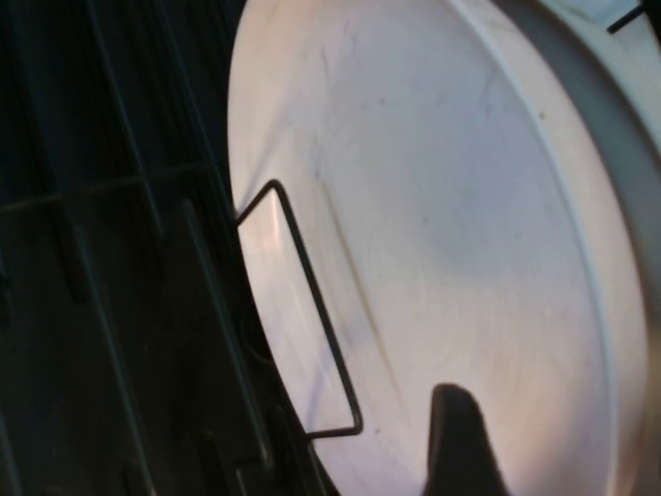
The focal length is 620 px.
The camera's distance to the spot at pixel (39, 227) comes out to 28 cm.
The spot at pixel (207, 377) has a depth from the camera of 28 cm.
From the lens, the spot at pixel (149, 99) is about 30 cm away.
